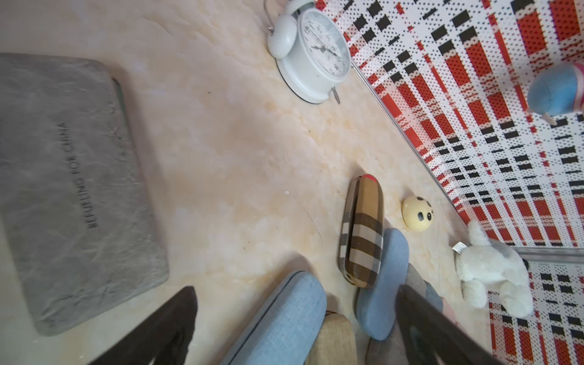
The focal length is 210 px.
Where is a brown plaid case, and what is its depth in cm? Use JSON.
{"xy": [362, 233], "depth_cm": 28.1}
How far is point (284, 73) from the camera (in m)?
0.295
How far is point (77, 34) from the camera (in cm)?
17.0
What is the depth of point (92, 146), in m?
0.137
